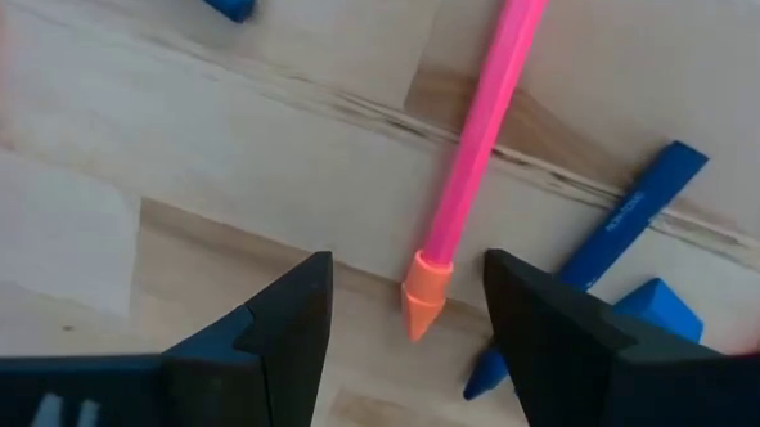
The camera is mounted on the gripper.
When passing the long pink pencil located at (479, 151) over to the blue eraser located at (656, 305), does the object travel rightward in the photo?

yes

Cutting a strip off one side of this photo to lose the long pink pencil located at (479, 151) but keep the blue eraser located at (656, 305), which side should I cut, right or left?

left

